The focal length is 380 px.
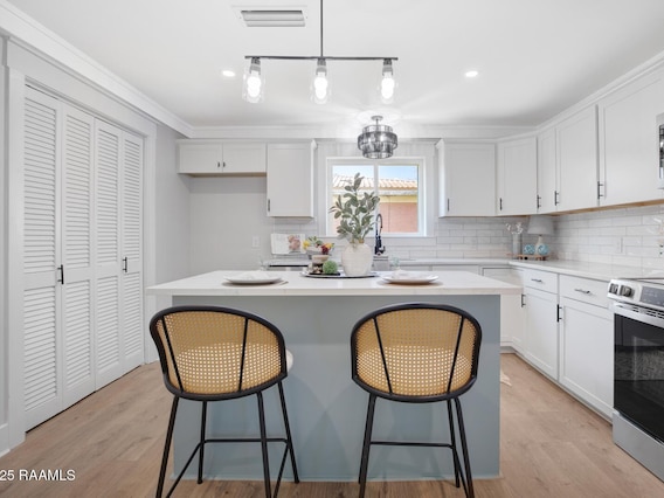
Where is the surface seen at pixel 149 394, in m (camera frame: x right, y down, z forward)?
(-1.38, 1.10, 2.90)

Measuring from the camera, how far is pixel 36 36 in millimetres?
2267

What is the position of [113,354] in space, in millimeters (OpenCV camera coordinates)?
(-1801, 876, 3190)

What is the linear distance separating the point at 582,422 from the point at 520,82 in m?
2.49

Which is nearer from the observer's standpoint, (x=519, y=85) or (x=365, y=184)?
(x=519, y=85)

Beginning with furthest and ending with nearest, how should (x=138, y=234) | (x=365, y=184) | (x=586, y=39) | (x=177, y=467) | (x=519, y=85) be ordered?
(x=365, y=184) > (x=138, y=234) > (x=519, y=85) > (x=586, y=39) > (x=177, y=467)

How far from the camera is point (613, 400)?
7.21 feet

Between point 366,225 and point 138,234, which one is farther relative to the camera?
point 138,234

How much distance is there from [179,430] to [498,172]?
3668mm

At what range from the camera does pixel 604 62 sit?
8.37 feet

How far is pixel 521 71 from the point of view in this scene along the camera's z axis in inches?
108

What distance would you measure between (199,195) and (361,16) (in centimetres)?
297

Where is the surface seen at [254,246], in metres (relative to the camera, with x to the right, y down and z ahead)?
(-0.90, -0.03, 4.42)

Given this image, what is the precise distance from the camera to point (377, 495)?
5.58ft

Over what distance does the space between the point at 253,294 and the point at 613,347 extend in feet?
7.07

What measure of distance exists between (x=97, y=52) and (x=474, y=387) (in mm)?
3084

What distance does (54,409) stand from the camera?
8.46ft

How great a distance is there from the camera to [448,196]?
4013 millimetres

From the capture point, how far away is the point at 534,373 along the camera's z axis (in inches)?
127

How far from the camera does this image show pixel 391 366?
4.47 feet

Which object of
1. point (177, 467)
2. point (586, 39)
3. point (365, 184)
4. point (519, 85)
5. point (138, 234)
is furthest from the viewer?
point (365, 184)

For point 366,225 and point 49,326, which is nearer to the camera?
point 366,225

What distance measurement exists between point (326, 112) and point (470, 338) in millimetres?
2853
